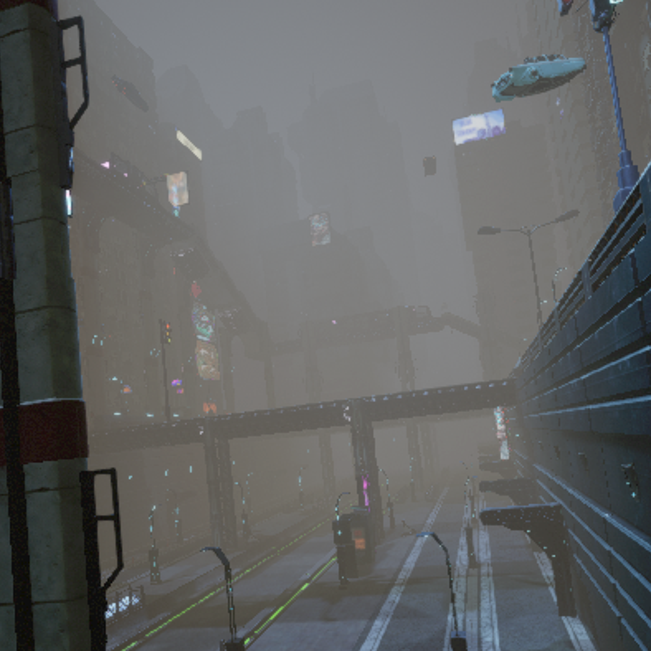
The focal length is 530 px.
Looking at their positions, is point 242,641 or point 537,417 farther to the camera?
point 537,417

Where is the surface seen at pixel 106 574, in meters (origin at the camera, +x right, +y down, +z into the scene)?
(-17.97, 20.73, 42.31)

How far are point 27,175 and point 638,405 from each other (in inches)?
509

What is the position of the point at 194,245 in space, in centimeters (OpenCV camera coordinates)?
(-1808, -1048, 7744)

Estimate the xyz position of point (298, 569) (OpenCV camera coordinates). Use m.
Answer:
(-2.14, 19.84, 40.58)

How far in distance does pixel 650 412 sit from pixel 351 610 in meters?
21.5

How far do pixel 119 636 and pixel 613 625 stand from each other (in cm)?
2596

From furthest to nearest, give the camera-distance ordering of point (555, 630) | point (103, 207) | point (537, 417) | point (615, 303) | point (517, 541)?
point (103, 207) > point (517, 541) > point (537, 417) > point (555, 630) > point (615, 303)

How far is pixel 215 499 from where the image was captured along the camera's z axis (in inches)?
1790

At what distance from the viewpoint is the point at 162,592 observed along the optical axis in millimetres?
34281

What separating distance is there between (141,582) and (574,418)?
34.3m

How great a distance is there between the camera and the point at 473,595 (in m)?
25.7

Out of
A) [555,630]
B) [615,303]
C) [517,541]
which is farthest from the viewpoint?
[517,541]

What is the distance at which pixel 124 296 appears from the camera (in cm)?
8001

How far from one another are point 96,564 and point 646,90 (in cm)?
5442

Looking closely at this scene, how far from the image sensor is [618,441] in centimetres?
1274

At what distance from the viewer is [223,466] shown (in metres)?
47.6

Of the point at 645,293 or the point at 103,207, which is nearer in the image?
the point at 645,293

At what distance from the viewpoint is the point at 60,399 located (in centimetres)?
1005

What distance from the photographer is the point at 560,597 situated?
21.7 meters

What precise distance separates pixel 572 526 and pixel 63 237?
20.1 m

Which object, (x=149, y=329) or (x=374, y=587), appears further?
(x=149, y=329)

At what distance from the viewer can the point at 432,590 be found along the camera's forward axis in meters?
27.5
